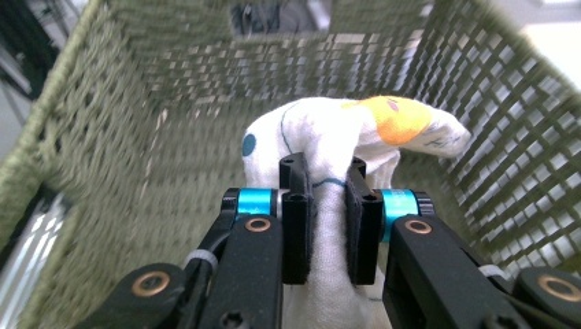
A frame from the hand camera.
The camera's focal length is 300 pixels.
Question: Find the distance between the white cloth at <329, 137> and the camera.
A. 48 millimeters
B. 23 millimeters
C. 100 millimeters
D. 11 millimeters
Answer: C. 100 millimeters

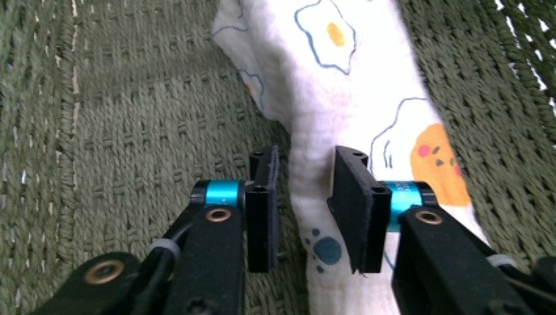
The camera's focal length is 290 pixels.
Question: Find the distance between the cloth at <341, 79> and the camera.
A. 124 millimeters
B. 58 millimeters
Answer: A. 124 millimeters

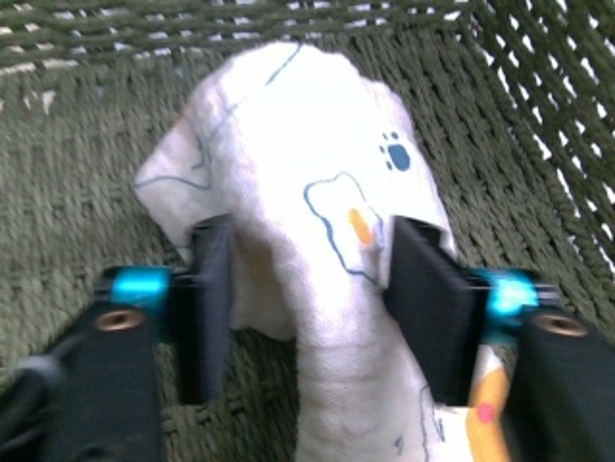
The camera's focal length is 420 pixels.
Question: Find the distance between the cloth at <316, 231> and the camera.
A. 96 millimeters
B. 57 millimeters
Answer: A. 96 millimeters

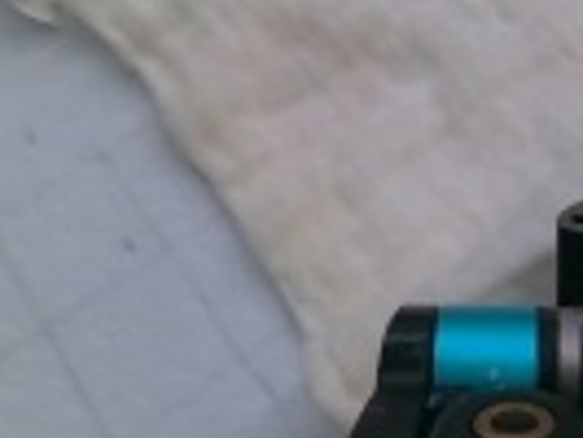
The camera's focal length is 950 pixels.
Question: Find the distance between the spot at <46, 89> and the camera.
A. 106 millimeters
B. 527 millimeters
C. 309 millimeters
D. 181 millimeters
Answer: D. 181 millimeters

